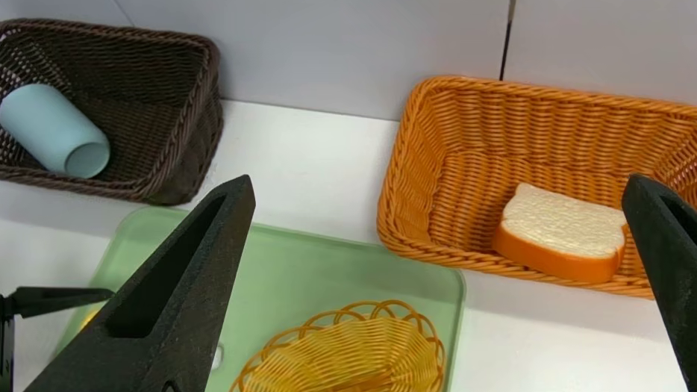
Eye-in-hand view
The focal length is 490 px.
Input: Is it the bread slice @ x=558, y=243 or the blue-grey cup @ x=54, y=131 that's farther from the camera?
Output: The blue-grey cup
Input: Is the width of the blue-grey cup @ x=54, y=131 above 8.7cm? Answer yes or no.
Output: No
